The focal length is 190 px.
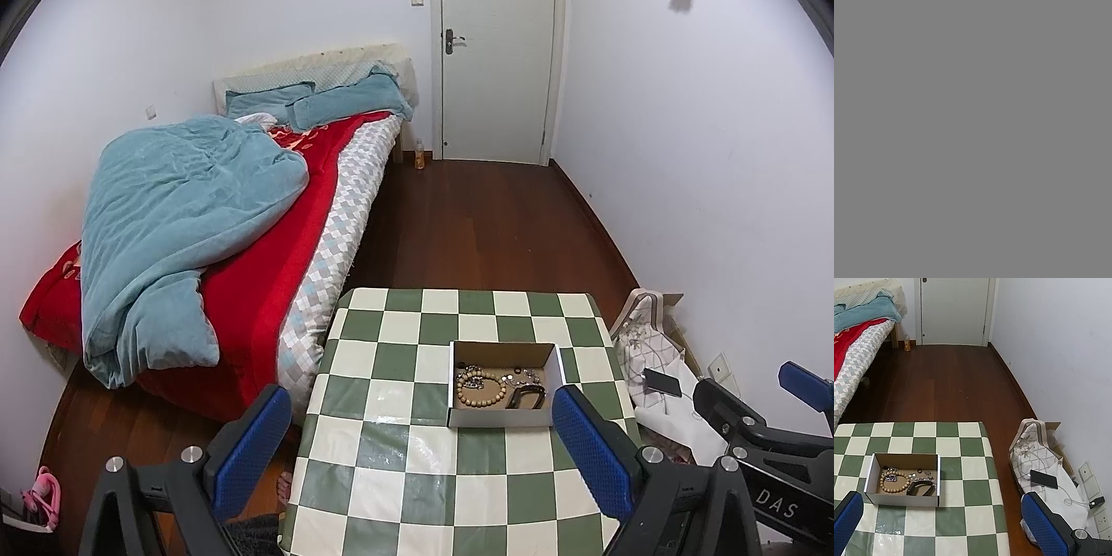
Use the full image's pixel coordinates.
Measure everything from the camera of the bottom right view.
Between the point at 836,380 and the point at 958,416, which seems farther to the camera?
the point at 958,416

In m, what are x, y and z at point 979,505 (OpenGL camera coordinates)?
(0.022, -0.225, -0.452)

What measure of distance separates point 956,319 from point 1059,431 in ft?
5.836

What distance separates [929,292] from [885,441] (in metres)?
1.979

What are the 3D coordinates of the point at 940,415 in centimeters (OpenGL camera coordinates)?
(-22.9, 1.5, -132.0)

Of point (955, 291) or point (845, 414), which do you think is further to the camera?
point (955, 291)

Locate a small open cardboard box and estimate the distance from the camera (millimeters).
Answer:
(902,500), 391 millimeters

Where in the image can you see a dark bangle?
[922, 490]

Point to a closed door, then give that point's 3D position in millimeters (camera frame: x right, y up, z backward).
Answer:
(956, 287), at (-124, 1496, -1825)

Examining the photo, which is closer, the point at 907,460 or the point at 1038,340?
the point at 907,460

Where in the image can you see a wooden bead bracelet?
[894, 482]

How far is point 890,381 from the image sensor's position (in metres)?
1.563

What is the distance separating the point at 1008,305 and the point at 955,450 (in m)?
1.708

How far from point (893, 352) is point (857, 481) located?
1966mm

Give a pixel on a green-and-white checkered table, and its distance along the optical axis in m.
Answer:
(925, 550), 0.343 m

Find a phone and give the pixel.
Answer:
(1044,479)

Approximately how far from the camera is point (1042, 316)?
115.0 centimetres

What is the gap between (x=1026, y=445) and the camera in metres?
0.931

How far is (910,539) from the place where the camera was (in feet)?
1.161

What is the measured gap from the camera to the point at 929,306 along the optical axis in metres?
1.933

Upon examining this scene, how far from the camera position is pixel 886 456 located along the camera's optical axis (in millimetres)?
450

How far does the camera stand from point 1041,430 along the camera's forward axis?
0.936 meters

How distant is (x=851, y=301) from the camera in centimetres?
154.9
